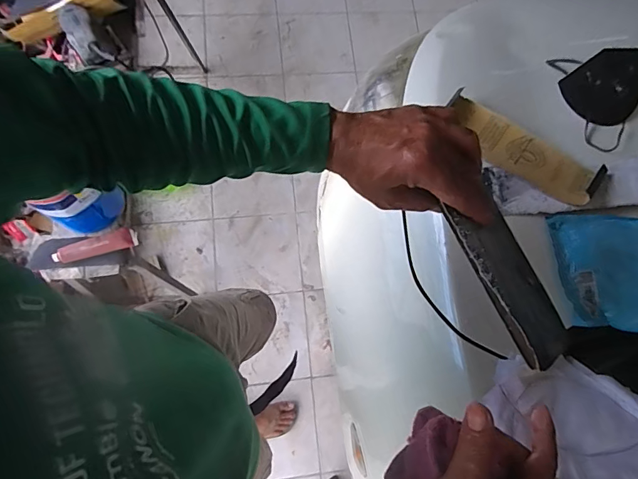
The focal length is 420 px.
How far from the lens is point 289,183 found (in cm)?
172.8

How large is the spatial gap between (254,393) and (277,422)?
0.14m

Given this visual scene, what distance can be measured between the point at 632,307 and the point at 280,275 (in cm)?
125.6

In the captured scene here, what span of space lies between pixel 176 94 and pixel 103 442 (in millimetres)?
277

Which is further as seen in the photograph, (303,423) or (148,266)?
(303,423)

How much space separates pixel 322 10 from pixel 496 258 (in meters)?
2.03

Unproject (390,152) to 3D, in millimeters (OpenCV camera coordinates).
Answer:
(62, -73, 356)

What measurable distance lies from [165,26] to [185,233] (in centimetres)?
107.4

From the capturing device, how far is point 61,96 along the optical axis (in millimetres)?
345

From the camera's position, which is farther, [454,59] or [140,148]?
[454,59]

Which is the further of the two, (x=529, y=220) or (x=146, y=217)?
(x=146, y=217)

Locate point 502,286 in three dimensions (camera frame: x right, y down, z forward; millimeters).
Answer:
(160, 41, 348)

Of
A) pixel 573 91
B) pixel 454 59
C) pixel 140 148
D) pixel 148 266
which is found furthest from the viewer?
pixel 148 266

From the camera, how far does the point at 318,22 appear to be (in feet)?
6.74

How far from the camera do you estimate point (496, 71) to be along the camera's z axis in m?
0.75

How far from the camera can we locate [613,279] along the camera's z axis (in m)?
0.48

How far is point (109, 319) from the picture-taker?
1.129 ft

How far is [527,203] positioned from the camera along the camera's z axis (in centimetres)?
56.0

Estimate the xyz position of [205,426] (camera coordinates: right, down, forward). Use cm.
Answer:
(-10.2, 17.1, 37.8)

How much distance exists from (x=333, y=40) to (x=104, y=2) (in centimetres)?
105.2

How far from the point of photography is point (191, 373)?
41.6cm

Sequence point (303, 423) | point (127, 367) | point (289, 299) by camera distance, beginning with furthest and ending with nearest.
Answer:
point (289, 299)
point (303, 423)
point (127, 367)

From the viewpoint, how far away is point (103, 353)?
11.95 inches
